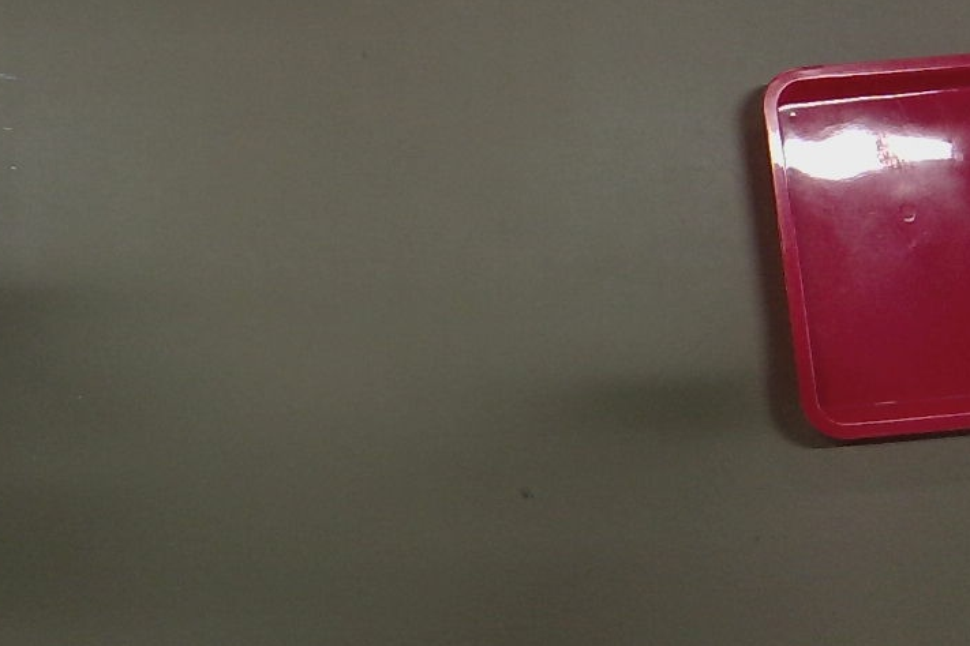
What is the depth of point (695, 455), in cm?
83.8
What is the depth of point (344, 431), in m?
0.842
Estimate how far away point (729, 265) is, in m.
0.852
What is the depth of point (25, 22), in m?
0.882
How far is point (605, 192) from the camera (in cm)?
86.2
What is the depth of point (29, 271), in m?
0.854
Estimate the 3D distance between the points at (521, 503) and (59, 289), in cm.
46.1
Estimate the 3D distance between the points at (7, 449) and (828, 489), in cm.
73.8
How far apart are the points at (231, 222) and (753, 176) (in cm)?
48.2
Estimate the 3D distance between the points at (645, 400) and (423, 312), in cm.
21.5
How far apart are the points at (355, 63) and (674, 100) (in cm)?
30.1
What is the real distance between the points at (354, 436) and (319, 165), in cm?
25.0
